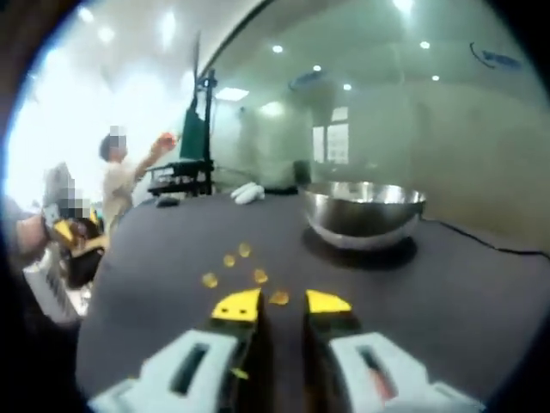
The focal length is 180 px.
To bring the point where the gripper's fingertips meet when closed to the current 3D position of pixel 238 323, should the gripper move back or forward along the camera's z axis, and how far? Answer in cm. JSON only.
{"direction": "back", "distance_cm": 6.0}

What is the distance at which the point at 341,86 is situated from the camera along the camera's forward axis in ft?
1.796

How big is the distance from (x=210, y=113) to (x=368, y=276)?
105.6 cm

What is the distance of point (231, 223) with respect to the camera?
397mm

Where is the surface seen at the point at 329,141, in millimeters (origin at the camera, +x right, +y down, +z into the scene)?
(179, -264, 662)

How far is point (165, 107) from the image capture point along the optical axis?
2741 mm

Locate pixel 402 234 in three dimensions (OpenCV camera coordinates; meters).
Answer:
(0.147, 0.032, 0.188)

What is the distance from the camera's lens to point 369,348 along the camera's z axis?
0.149 feet

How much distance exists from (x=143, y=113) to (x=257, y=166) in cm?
369.4

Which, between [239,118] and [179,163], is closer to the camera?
[179,163]

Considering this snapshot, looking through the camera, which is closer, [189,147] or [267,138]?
[189,147]

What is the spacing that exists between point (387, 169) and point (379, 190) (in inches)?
10.20

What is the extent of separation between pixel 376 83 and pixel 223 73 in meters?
1.583

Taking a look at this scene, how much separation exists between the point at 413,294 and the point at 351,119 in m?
0.597

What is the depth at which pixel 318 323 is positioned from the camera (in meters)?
0.070

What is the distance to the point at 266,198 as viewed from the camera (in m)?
0.686

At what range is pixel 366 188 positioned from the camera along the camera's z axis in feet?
1.079

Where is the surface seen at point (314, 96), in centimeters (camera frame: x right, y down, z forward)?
(12.8, -47.8, 66.0)

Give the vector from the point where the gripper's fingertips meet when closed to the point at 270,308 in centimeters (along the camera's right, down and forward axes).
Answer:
(-2.4, 3.8, 2.2)

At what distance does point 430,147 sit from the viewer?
37.1 cm

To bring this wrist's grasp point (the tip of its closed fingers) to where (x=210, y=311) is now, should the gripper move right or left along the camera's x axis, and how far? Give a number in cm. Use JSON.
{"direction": "left", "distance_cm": 8.0}

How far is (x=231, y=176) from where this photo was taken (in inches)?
56.99

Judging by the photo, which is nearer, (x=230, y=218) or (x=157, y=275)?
(x=157, y=275)

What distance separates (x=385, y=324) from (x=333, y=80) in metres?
0.765

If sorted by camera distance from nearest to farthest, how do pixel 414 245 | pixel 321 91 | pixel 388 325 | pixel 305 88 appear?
pixel 388 325, pixel 414 245, pixel 321 91, pixel 305 88

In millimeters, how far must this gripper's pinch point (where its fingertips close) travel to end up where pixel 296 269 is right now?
91

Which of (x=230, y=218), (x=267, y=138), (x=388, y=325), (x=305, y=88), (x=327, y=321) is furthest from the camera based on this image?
(x=267, y=138)
